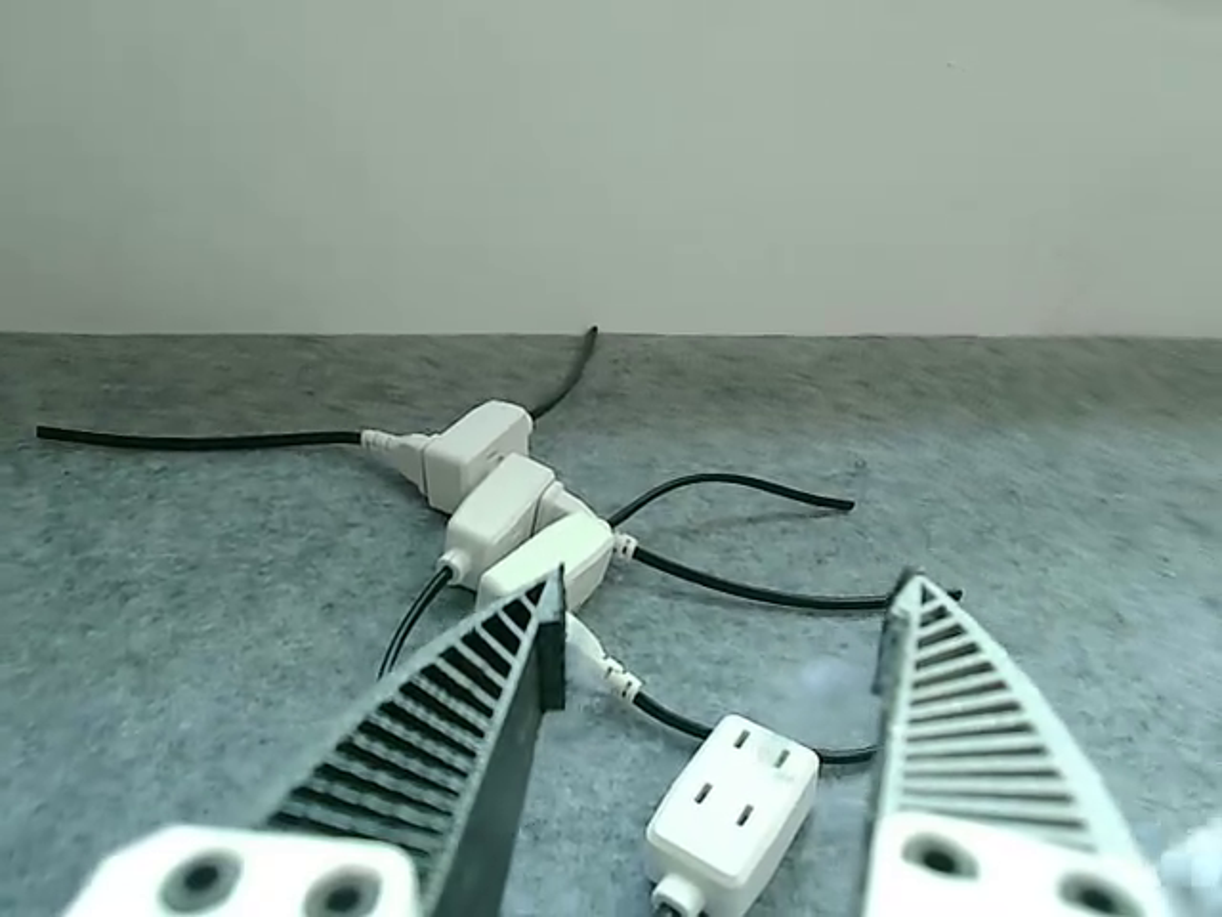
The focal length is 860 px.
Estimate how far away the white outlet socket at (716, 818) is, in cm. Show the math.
Real span ~ 3.3 cm
Opposite edges: (669, 790), (782, 857)
Apparent span = sqrt((782 - 669)**2 + (857 - 790)**2) = 131 px
Distance = focal length * real span / apparent span = 860 * 3.3 / 131 = 21.7 cm
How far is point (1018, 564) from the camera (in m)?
0.35
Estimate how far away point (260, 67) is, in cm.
38.0
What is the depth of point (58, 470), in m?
0.33
